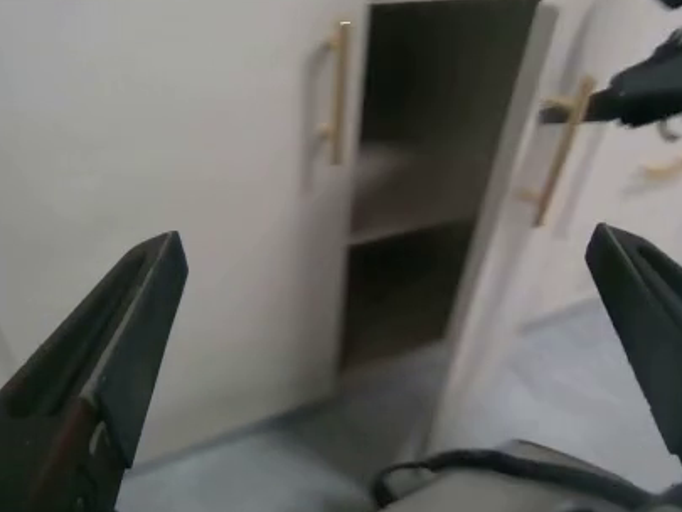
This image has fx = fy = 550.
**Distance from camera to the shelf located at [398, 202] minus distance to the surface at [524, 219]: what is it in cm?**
21.6 cm.

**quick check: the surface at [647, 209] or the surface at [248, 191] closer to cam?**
The surface at [248, 191].

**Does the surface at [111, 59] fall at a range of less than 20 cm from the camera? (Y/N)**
N.

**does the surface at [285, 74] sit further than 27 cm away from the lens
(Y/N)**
Y.

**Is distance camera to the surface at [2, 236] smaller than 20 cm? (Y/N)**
N.

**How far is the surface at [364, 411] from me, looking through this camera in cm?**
99.7 cm.

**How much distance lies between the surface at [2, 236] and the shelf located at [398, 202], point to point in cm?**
48.6 cm.

